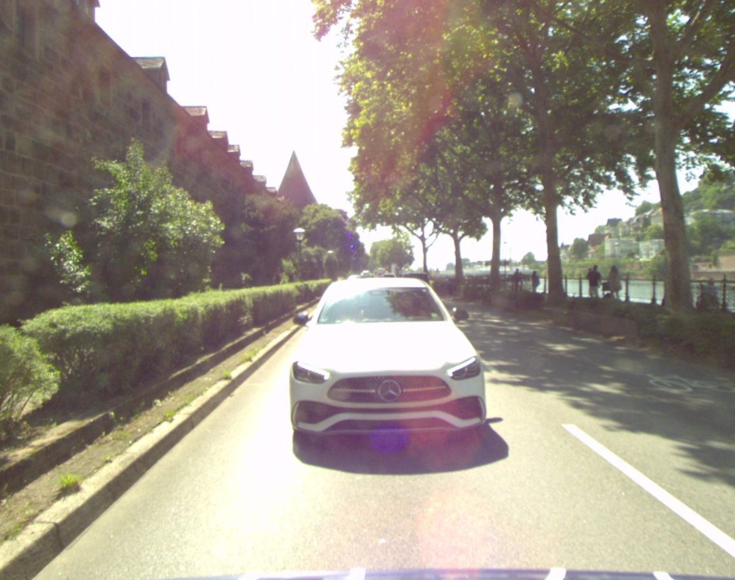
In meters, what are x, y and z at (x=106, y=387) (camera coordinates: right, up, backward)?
(-2.65, -0.98, -5.97)

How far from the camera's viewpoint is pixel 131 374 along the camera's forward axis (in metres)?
6.19

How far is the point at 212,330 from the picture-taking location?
9.54m

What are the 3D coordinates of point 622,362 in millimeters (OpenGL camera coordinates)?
(4628, -1314, -10903)

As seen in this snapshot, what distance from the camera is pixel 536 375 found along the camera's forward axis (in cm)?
938

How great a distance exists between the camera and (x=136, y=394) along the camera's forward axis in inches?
259

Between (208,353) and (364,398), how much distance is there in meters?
5.12

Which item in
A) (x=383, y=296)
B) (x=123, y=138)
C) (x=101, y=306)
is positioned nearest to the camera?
(x=383, y=296)

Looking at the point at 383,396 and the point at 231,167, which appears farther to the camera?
the point at 231,167

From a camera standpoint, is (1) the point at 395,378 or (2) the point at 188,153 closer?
(1) the point at 395,378

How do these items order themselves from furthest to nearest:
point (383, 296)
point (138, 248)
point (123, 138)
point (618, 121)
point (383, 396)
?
point (618, 121), point (123, 138), point (138, 248), point (383, 296), point (383, 396)

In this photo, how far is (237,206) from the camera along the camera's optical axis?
127 ft

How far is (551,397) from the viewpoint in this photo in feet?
25.3

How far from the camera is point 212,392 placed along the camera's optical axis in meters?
7.66

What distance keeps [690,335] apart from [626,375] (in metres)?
1.98

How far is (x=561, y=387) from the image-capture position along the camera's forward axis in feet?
27.9

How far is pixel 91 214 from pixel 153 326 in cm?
930

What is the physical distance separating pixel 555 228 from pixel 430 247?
50.6 meters

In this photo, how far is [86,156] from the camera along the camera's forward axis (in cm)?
1702

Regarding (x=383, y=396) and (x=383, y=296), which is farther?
(x=383, y=296)

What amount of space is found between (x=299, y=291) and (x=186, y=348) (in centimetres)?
1542

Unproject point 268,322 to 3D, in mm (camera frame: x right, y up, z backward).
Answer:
(-2672, -852, -15832)

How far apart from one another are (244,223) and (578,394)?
31.4 metres
